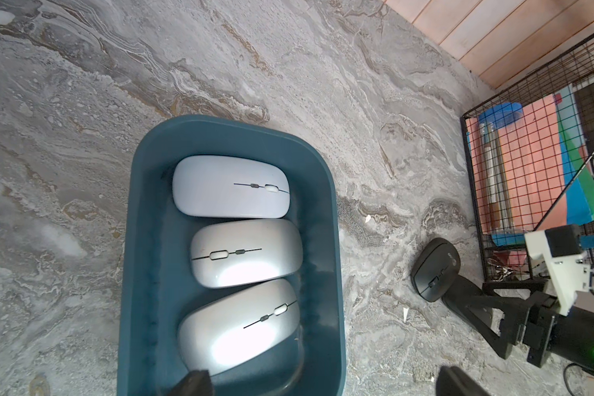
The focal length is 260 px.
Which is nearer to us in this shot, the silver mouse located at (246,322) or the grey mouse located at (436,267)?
The silver mouse.
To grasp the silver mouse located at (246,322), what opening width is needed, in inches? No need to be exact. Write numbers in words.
Two inches.
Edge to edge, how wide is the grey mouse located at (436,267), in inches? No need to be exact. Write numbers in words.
Two inches.
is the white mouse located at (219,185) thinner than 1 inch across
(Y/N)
N.
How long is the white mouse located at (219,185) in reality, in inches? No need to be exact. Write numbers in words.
Four inches.
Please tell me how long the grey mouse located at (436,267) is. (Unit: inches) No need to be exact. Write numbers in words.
Three inches.
